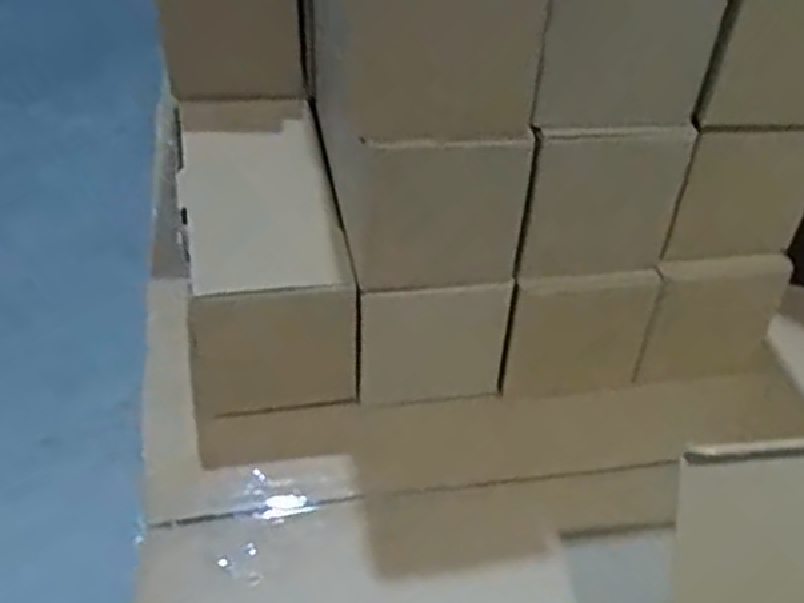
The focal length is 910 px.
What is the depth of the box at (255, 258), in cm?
60.5
